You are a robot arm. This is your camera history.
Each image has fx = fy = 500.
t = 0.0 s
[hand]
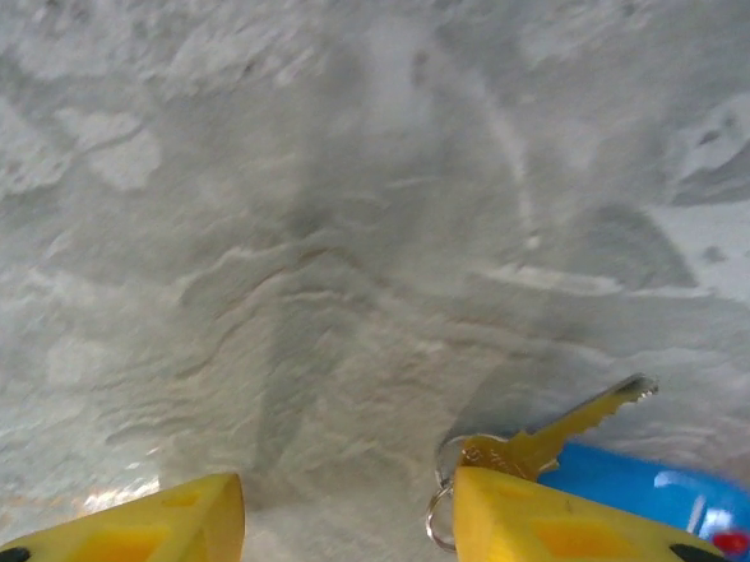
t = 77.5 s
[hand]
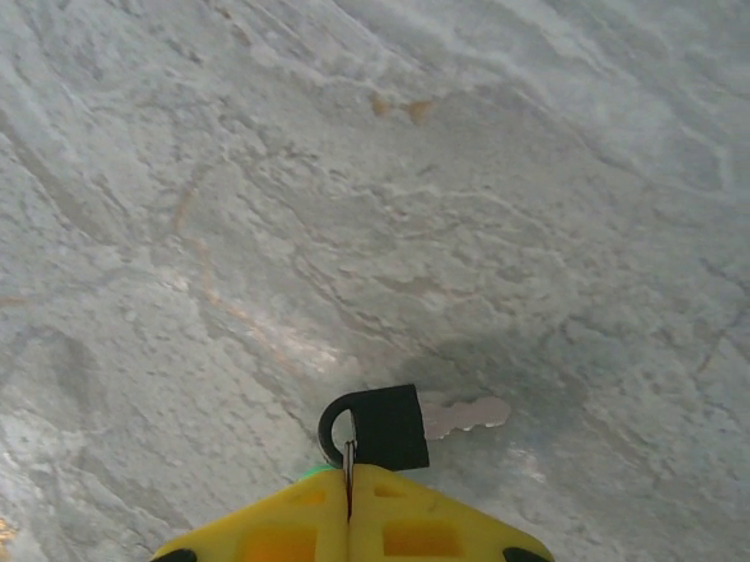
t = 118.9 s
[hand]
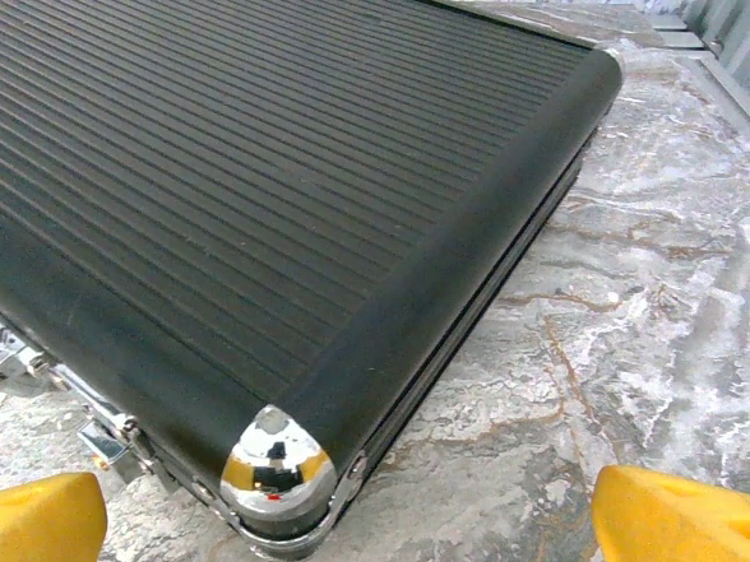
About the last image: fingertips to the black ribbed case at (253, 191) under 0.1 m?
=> yes
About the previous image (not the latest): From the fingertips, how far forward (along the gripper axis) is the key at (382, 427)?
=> approx. 0.017 m
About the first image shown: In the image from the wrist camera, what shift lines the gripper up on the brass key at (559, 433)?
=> right: 0.040 m, up: 0.010 m
